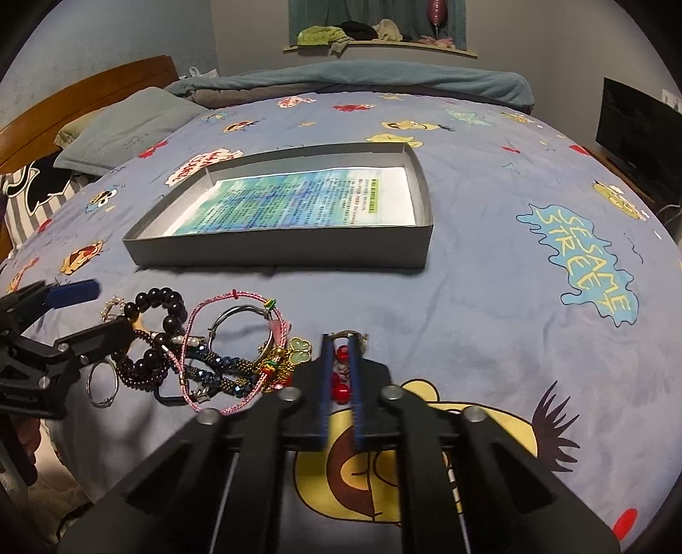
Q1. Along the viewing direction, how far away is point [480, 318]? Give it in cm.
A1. 14.1 cm

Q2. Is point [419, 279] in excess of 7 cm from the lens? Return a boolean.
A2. True

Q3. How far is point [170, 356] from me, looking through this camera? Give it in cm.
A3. 13.7 cm

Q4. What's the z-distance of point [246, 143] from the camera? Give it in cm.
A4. 48.7 cm

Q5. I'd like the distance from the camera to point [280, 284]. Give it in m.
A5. 0.182 m

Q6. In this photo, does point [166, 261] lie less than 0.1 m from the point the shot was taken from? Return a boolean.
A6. False

